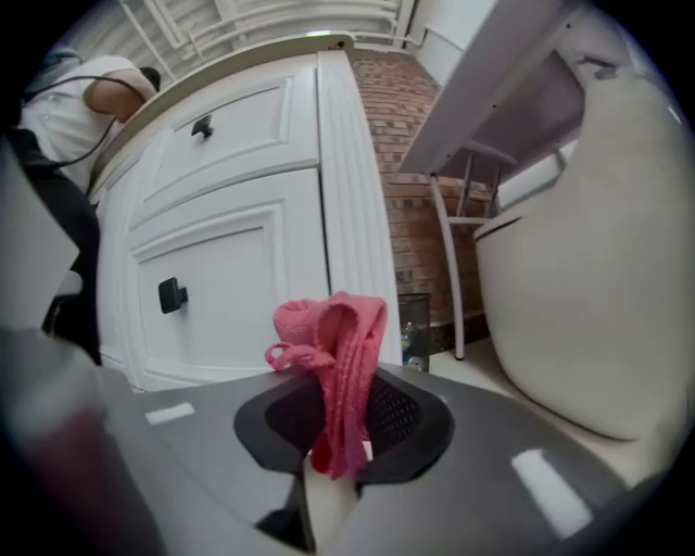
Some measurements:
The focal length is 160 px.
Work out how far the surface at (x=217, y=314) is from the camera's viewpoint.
Around 124 millimeters.
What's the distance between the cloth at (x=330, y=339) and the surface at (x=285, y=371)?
Around 30 millimeters.
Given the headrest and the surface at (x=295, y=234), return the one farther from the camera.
I can't tell, because I don't see any headrest.
